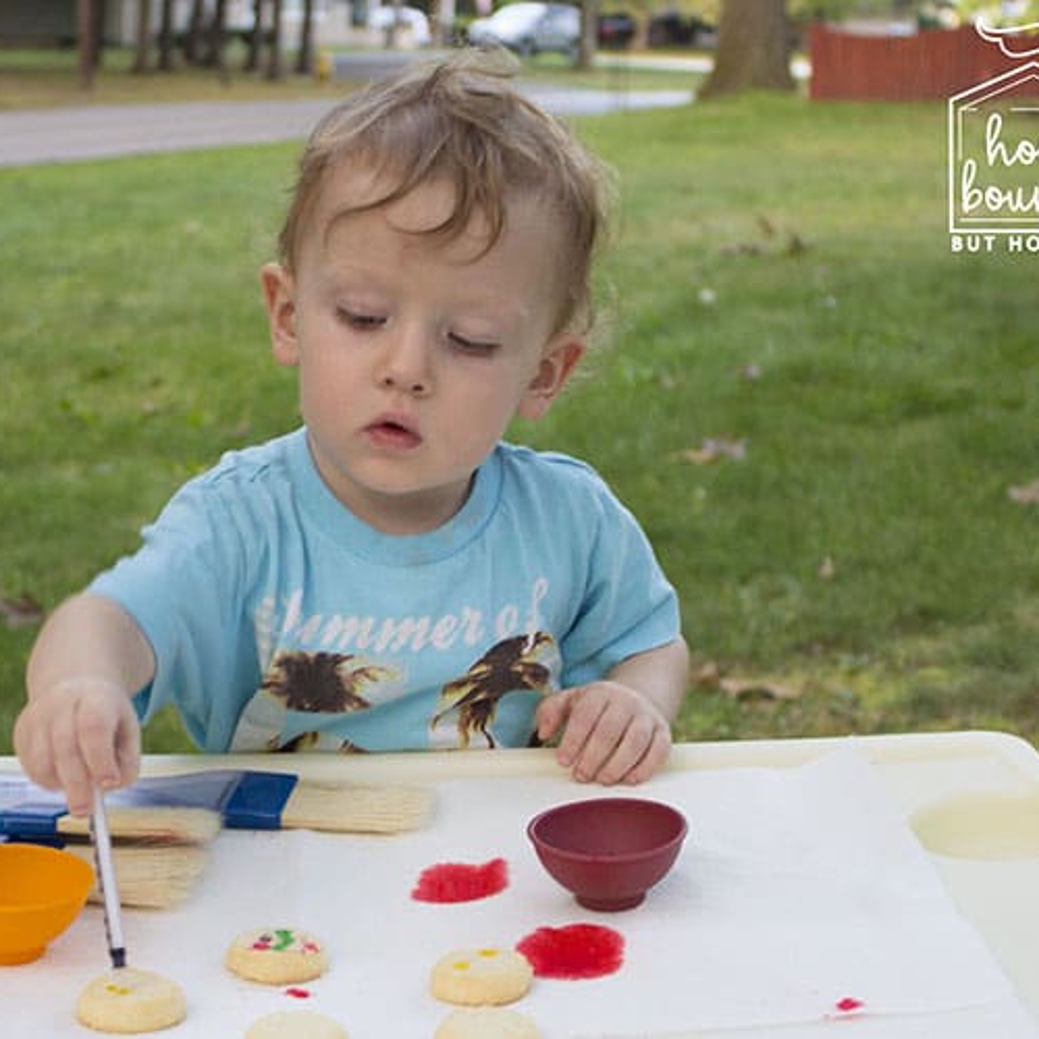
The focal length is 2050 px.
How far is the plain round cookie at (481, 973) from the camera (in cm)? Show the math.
Opposite edges: (429, 979), (534, 975)
True span ≈ 6.4 cm
Apparent span = sqrt((534 - 429)^2 + (979 - 975)^2) = 105 px
Depth = focal length * true span / apparent span = 2050 * 6.4 / 105 = 125.0 cm
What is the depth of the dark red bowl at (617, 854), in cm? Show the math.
Opposite edges: (526, 833), (687, 833)
True span ≈ 11.4 cm
Apparent span = 687 - 526 = 161 px
Depth = focal length * true span / apparent span = 2050 * 11.4 / 161 = 145.2 cm
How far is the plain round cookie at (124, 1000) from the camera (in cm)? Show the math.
Opposite edges: (75, 1003), (186, 1003)
True span ≈ 6.6 cm
Apparent span = 186 - 75 = 111 px
Depth = focal length * true span / apparent span = 2050 * 6.6 / 111 = 121.9 cm
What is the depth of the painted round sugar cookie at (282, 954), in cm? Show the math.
Opposite edges: (225, 957), (328, 957)
True span ≈ 6.5 cm
Apparent span = 328 - 225 = 103 px
Depth = focal length * true span / apparent span = 2050 * 6.5 / 103 = 129.4 cm
